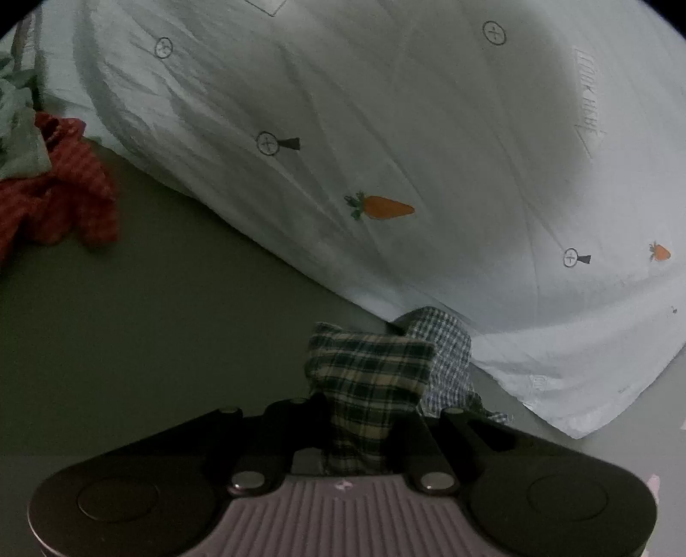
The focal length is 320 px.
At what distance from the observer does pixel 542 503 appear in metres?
0.044

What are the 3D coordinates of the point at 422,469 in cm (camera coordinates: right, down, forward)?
(1.6, 3.5, 6.0)

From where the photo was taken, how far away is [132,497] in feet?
0.147

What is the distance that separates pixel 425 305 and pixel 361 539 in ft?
1.457

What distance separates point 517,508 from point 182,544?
0.060 m

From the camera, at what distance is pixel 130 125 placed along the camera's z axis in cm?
28.7

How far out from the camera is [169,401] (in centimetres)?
24.8

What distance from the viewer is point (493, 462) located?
6.0 cm

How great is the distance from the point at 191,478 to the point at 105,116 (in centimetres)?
45.3

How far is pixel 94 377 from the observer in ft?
0.689

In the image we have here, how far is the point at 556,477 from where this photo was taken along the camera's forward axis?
0.049m

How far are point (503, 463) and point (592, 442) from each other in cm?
94.6

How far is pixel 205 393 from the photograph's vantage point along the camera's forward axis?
0.275 meters

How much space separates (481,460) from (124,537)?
0.076 meters

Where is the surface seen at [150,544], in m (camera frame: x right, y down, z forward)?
(-0.034, 0.042, 0.036)

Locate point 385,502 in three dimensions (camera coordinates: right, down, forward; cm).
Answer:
(0.7, 3.7, 5.1)

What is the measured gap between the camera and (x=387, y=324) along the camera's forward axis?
496 mm

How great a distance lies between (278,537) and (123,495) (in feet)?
0.112
